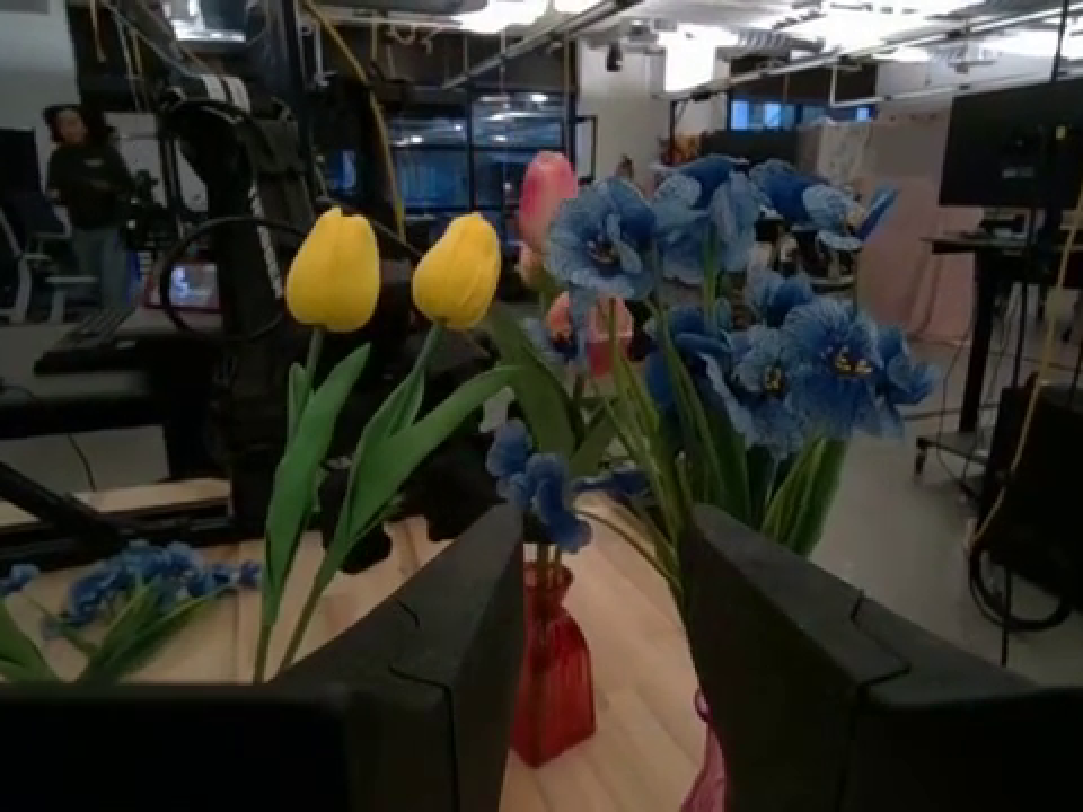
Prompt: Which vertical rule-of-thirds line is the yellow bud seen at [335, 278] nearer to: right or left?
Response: left

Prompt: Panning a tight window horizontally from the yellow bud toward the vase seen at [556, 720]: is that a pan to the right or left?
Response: right

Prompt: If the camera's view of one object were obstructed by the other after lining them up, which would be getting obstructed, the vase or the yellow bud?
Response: the vase

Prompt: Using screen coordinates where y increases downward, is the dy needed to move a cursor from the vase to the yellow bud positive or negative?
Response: negative

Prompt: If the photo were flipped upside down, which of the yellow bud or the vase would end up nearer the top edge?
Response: the vase

